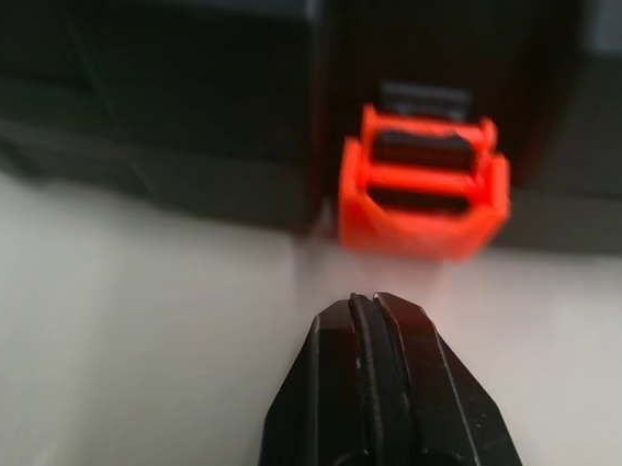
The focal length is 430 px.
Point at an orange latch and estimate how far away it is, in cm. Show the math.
Position in the image: (423, 181)
Edges: (342, 175), (508, 193)
Apparent size = √((508 − 342)² + (193 − 175)²) = 167 px
Physical size ≈ 2.8 cm
Depth = focal length × physical size / apparent size = 430 × 2.8 / 167 = 7.2 cm
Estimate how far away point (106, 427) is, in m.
0.086
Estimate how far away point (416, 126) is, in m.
0.073
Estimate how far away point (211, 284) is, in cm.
9.8
